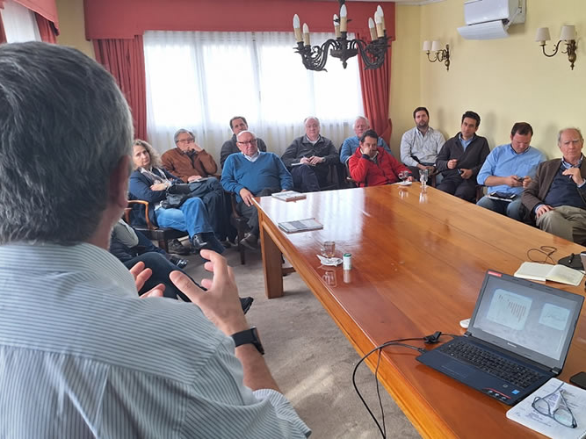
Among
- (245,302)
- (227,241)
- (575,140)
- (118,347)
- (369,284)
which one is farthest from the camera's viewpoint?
(227,241)

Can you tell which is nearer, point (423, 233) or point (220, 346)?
point (220, 346)

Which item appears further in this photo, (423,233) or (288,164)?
(288,164)

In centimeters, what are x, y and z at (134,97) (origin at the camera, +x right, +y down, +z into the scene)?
(-174, -135, 484)

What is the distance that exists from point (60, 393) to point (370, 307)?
3.81 feet

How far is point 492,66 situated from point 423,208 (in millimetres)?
2797

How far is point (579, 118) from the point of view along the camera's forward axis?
387 centimetres

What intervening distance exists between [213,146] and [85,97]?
15.7ft

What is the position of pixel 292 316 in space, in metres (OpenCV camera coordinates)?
(-0.01, 0.62, 2.86)

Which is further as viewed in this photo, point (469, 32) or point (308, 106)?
point (308, 106)

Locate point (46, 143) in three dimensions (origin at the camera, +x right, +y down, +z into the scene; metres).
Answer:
(-0.30, -0.09, 0.54)

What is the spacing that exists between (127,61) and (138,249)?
2.92 meters

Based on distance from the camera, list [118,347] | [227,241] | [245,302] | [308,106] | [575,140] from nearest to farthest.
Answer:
[118,347], [245,302], [575,140], [227,241], [308,106]

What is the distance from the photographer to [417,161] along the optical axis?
526 centimetres

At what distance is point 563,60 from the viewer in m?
3.92

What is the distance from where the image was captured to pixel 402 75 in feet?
19.2

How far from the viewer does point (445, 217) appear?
8.39 feet

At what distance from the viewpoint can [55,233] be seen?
571 millimetres

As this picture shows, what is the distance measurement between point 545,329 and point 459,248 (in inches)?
35.1

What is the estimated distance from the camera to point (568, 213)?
322 cm

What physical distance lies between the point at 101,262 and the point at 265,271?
2544 millimetres

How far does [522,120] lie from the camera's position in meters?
4.44

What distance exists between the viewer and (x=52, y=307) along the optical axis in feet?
1.67
